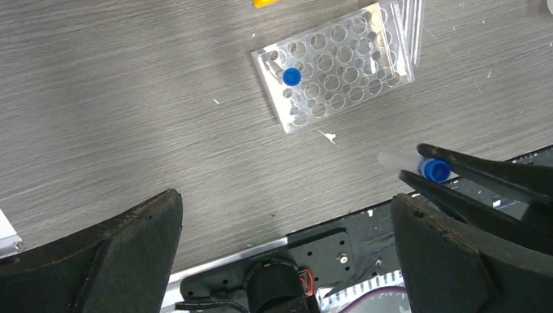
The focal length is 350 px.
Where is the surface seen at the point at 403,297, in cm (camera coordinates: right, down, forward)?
(17.4, 19.2, 47.0)

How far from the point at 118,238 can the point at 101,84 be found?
253 mm

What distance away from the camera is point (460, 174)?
0.198 metres

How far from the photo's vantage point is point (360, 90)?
0.349 meters

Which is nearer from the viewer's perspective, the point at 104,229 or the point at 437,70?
the point at 104,229

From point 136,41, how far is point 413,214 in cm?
27.3

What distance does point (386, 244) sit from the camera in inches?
17.03

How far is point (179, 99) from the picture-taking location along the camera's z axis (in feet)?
1.069

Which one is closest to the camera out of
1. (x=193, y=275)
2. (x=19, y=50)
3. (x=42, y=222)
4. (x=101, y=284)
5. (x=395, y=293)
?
(x=101, y=284)

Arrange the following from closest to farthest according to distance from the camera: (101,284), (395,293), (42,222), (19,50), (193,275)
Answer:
(101,284), (19,50), (42,222), (193,275), (395,293)

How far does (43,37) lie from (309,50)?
0.730 feet

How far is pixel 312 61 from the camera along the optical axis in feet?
1.078

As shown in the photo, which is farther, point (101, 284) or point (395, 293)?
point (395, 293)

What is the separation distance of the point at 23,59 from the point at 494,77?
1.496 feet

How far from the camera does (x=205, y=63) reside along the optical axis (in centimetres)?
31.8

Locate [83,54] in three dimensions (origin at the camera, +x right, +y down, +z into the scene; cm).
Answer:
(-16.2, -8.5, 29.8)

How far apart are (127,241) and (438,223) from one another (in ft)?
0.296

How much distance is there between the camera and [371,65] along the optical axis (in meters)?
0.339

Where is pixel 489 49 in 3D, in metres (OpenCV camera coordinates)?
(0.228, -0.114, 0.363)

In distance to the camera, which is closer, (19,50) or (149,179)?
(19,50)

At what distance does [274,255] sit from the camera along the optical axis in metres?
0.399

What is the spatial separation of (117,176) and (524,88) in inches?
17.79

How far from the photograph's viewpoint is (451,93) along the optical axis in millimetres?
374
